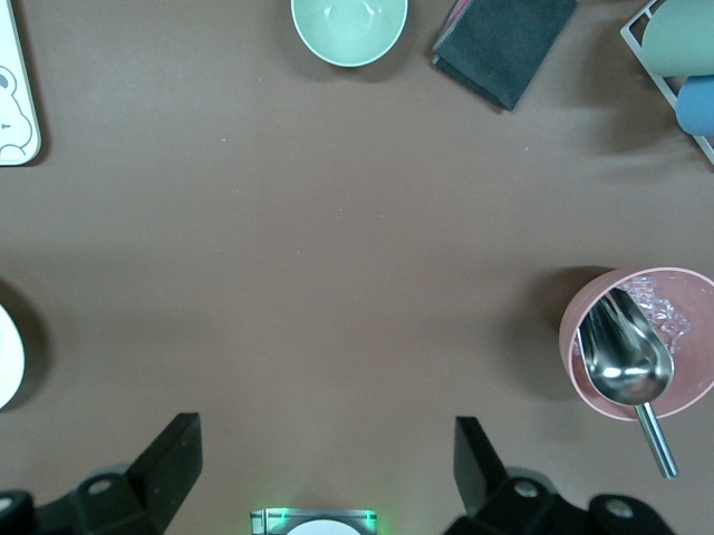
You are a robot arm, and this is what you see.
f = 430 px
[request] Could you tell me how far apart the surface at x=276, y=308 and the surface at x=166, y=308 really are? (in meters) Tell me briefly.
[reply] The real-world distance between the surface at x=276, y=308 and the surface at x=166, y=308 is approximately 0.147 meters.
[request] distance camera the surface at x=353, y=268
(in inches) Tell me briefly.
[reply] The range from the camera to the surface at x=353, y=268 is 22.3 inches.
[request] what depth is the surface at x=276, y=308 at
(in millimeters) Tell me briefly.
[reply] The estimated depth of the surface at x=276, y=308 from the camera is 578 millimeters.
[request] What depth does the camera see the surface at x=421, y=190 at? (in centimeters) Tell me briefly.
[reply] Along the camera's viewing axis, the surface at x=421, y=190 is 54.2 centimeters out.
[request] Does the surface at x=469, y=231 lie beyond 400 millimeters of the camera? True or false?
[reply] True.
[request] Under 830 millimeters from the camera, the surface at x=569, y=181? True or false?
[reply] True.
